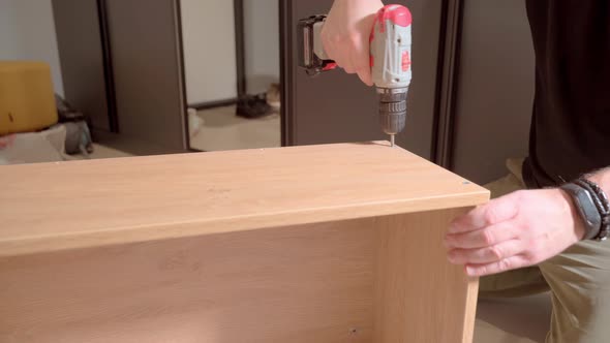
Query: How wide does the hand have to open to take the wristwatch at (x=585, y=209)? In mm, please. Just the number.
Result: 21
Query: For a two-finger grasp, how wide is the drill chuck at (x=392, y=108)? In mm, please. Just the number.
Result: 36
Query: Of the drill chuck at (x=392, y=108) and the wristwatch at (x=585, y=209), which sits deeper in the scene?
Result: drill chuck
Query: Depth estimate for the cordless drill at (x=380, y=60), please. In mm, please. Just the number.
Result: 1047
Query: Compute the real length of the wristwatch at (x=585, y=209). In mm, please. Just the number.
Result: 68
